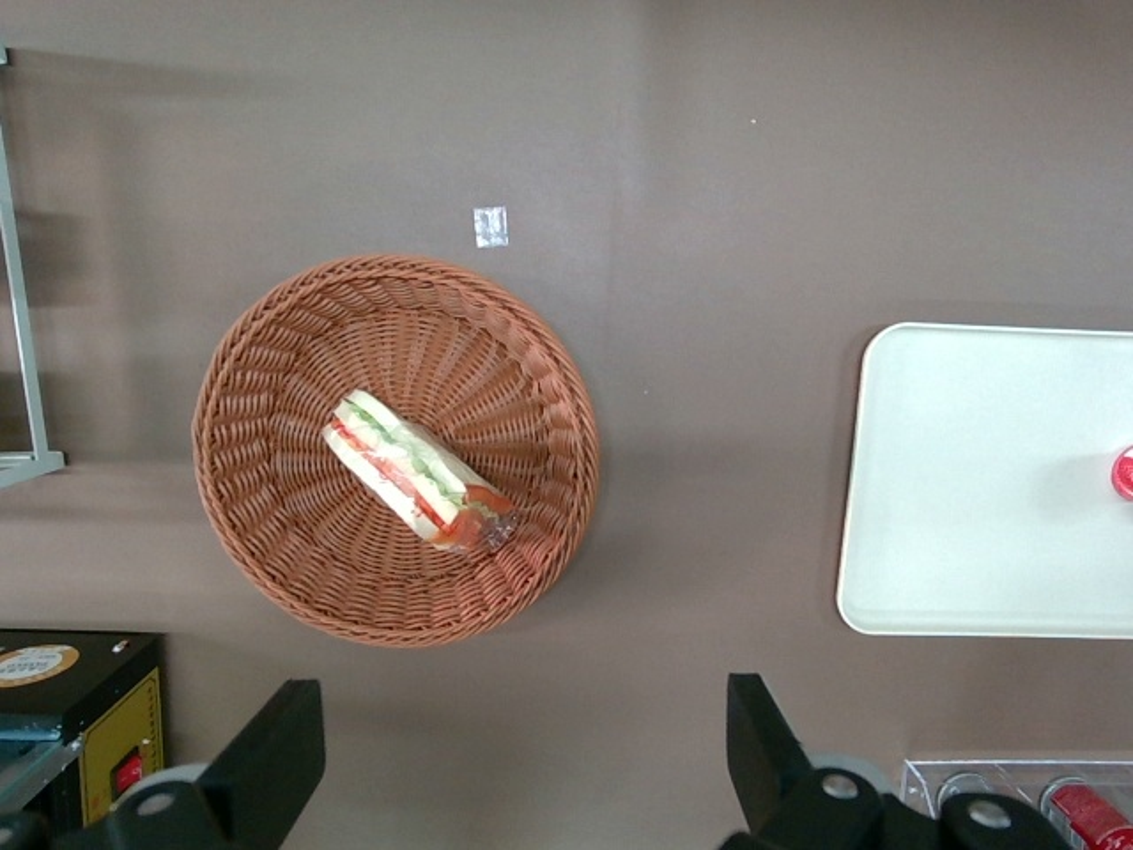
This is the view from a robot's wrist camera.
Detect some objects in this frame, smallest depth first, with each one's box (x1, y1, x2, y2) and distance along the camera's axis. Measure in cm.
wrapped sandwich: [322, 390, 515, 551], 44.2 cm
black yellow box: [0, 630, 166, 832], 47.1 cm
gray metal frame: [0, 128, 66, 487], 51.6 cm
small silver sticker: [474, 205, 508, 248], 53.0 cm
brown wicker basket: [193, 255, 598, 646], 53.1 cm
white tray: [837, 324, 1133, 638], 57.5 cm
clear plastic container: [899, 760, 1133, 818], 60.4 cm

